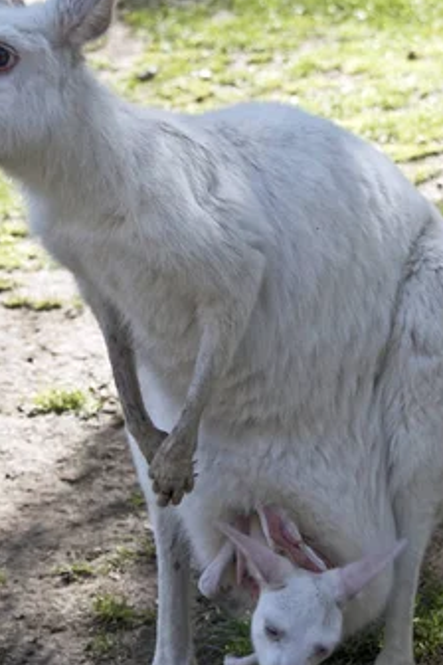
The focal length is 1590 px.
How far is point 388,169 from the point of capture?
11.1 ft

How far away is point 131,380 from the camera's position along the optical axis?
319cm

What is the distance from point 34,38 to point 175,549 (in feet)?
3.67

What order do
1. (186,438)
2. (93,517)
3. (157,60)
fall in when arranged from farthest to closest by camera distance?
1. (157,60)
2. (93,517)
3. (186,438)

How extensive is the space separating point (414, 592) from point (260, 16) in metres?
4.69

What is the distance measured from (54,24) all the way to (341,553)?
3.79 feet

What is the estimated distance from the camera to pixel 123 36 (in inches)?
286

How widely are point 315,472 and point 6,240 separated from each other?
2.72 meters

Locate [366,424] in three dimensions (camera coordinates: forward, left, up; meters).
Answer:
(3.16, -0.29, -0.18)

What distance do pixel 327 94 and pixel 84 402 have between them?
2330mm

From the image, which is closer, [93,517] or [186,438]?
[186,438]

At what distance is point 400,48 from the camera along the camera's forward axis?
6.94 m

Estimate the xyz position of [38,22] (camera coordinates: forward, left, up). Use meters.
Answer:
(2.78, 0.32, 0.54)

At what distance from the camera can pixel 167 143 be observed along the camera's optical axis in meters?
2.98

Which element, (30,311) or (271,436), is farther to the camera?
(30,311)

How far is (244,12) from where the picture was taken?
746 centimetres

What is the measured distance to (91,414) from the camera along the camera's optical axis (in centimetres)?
451

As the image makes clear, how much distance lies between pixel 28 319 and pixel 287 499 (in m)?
2.15

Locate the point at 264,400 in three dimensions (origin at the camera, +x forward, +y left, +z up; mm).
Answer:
(3085, -82, -132)

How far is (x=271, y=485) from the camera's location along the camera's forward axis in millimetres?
3086

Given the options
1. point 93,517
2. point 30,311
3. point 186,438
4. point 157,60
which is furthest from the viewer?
point 157,60

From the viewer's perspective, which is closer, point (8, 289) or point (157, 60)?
point (8, 289)

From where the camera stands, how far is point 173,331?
298 centimetres
